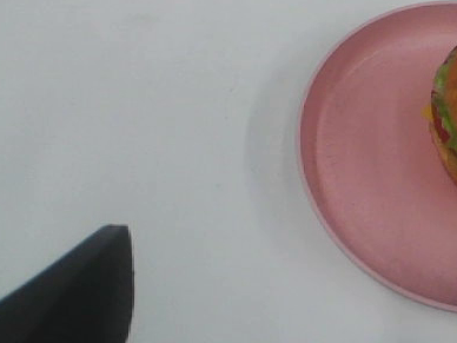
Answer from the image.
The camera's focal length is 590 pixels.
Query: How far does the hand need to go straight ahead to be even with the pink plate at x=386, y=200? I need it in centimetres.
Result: I'd say 22.0 centimetres.
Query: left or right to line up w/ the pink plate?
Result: Should be right.
